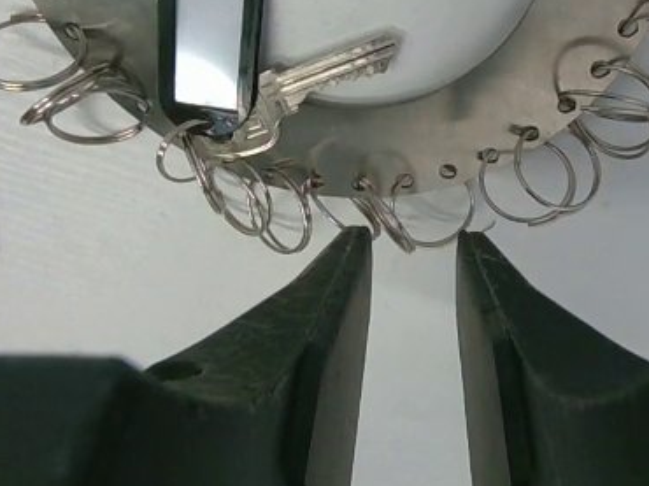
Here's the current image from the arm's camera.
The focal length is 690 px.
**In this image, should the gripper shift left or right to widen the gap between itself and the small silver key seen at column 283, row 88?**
right

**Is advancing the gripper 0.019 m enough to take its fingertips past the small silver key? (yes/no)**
no

